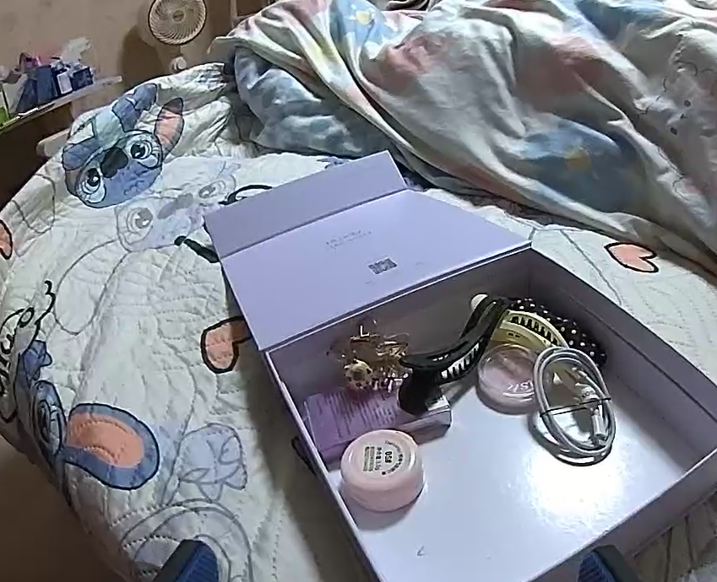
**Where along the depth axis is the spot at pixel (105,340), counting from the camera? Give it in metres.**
Approximately 0.433 m.

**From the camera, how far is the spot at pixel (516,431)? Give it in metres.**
Approximately 0.316 m.

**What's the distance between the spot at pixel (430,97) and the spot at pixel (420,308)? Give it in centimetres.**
Approximately 37.8 cm.

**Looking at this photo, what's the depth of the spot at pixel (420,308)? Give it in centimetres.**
Approximately 37.9 cm.

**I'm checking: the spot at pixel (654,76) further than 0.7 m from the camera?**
No.

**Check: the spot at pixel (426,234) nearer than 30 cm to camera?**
No.

